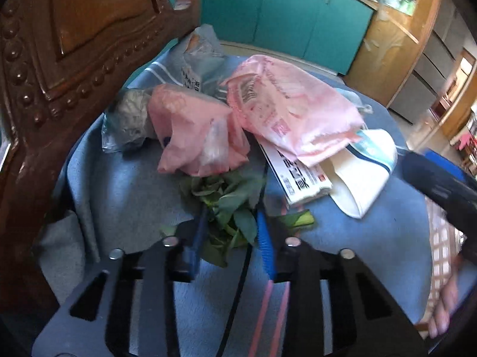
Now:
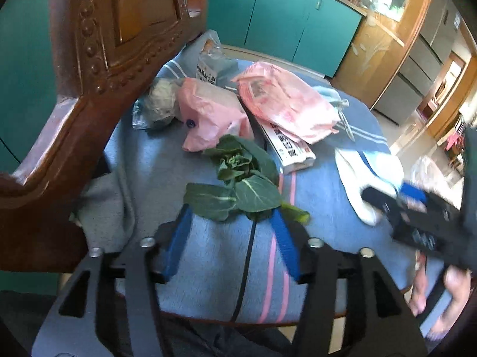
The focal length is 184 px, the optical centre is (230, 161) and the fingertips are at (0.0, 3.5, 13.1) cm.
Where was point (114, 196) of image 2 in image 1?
[73, 243]
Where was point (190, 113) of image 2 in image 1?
[163, 130]
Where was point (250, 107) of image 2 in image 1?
[238, 116]
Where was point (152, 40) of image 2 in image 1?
[119, 41]
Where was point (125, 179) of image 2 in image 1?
[89, 220]
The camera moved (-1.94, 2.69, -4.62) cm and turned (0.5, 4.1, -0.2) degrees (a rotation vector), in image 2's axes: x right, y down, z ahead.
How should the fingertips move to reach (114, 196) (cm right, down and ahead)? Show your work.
In image 1: (73, 243)
Lens distortion: too large to triangulate
Depth ≈ 11.1 cm
Right of the camera ≈ -8.3 cm
Down from the camera ≈ 2.5 cm
From the fingertips = (right, down, depth) − fingertips = (-8.3, 2.5, 11.1) − (0.0, 3.5, 13.1) = (-8.3, -1.0, -2.0) cm
Is that point where the fingertips would close? no
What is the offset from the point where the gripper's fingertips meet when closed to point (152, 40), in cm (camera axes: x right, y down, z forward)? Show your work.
In image 1: (119, 41)
Lens distortion: too large to triangulate
Depth ≈ 13.9 cm
Right of the camera ≈ -7.6 cm
Down from the camera ≈ -11.9 cm
From the fingertips = (right, down, depth) − fingertips = (-7.6, -11.9, 13.9) − (0.0, 3.5, 13.1) = (-7.6, -15.4, 0.8) cm
Is that point where the fingertips would close? no
